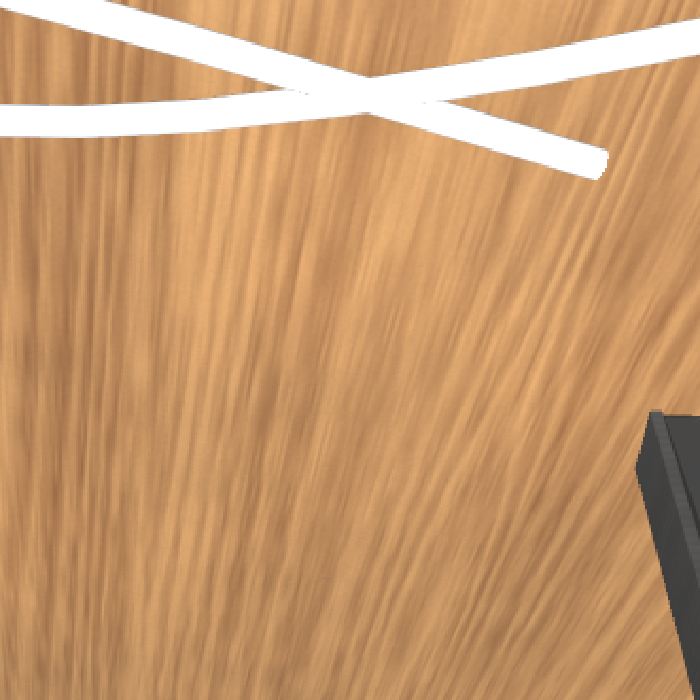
Find the depth of point (616, 179). [cm] Tell me briefly.
Measured from the camera, point (616, 179) is 17.3 cm away.
Find the depth of point (410, 580). [cm] Tell me briefly.
Measured from the camera, point (410, 580) is 25.3 cm away.
Find the depth of point (162, 206). [cm] Tell me briefly.
Measured from the camera, point (162, 206) is 17.9 cm away.
Find the depth of point (438, 147). [cm] Tell me briefly.
Measured from the camera, point (438, 147) is 16.9 cm away.
Find the depth of point (474, 575). [cm] Tell me briefly.
Measured from the camera, point (474, 575) is 25.1 cm away.
Find the depth of point (24, 58). [cm] Tell me briefly.
Measured from the camera, point (24, 58) is 16.0 cm away.
distance from camera to point (611, 631) (cm)? Tell me briefly.
From the lens, point (611, 631) is about 26.4 cm away.
If you measured straight from point (616, 179) to point (24, 58) with a ruler, what would you get (cm)? Tell me briefly.
Point (616, 179) and point (24, 58) sit about 9.3 cm from each other.
